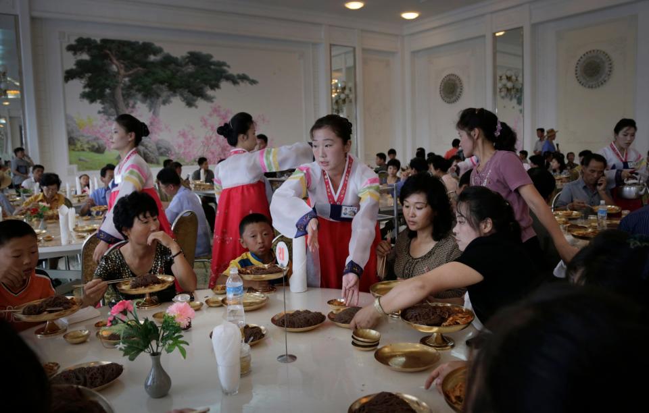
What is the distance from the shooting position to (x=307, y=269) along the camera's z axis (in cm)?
271

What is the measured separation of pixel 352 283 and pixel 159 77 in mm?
8767

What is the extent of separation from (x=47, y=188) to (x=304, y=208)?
421 cm

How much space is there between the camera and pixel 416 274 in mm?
2686

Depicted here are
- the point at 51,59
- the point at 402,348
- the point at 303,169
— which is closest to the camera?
the point at 402,348

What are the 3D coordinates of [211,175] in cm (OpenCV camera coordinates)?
(-220, -61, 948)

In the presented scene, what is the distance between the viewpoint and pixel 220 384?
1.48 metres

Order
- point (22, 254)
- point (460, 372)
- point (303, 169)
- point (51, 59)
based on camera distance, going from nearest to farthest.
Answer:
point (460, 372) < point (22, 254) < point (303, 169) < point (51, 59)

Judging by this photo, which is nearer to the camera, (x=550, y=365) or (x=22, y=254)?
(x=550, y=365)

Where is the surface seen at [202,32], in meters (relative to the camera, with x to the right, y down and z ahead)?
(-2.55, -3.64, 10.21)

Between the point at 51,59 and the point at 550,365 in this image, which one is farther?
the point at 51,59

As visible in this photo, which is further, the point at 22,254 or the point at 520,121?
the point at 520,121

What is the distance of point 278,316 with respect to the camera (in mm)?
2016

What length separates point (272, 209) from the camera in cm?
268

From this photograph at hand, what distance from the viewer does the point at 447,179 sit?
484cm

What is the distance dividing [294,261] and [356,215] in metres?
0.41

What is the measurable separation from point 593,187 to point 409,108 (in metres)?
8.58

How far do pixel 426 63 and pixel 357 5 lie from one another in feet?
10.1

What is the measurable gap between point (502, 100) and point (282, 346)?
34.4ft

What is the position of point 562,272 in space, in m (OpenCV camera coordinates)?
(1.04, 0.29, 2.13)

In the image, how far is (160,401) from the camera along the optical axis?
1394mm

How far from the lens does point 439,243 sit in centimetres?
266

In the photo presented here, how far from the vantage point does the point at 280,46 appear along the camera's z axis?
11.3 m
